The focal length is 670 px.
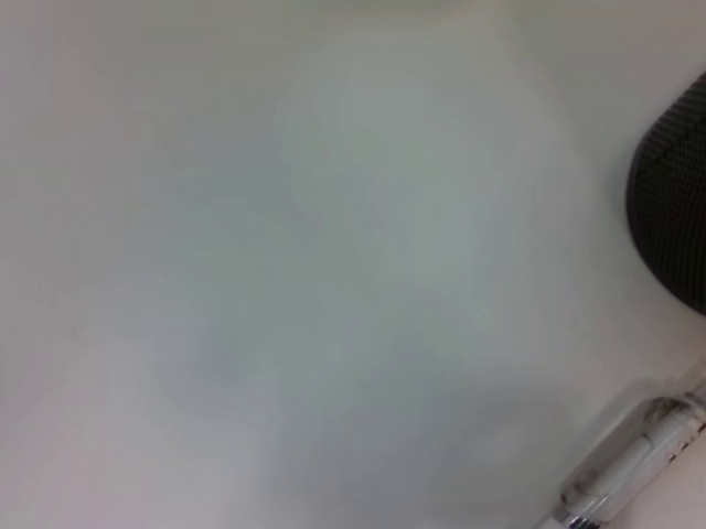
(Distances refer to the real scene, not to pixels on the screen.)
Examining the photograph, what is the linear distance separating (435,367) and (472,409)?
0.054 feet

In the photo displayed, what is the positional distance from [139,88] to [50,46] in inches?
1.38

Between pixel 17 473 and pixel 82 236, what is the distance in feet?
0.242

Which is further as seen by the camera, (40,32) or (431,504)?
(40,32)

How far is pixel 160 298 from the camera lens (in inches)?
8.26

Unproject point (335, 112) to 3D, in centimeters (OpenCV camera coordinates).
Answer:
(-0.8, -5.1, 22.2)

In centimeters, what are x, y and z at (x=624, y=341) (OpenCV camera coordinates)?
(8.0, 2.3, 20.4)

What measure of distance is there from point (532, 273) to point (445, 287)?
0.027m

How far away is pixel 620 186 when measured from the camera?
21.3cm

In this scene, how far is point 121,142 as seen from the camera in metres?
0.221

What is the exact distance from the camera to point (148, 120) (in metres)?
0.222

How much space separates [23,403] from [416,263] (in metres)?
0.127

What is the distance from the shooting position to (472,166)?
0.710 ft

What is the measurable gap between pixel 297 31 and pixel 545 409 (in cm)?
14.7

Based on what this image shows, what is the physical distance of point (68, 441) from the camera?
0.661 feet

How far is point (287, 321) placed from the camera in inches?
8.16

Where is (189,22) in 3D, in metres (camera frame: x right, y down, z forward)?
(-0.058, -0.083, 0.229)

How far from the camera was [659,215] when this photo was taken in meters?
0.195

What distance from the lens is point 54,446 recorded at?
7.92 inches
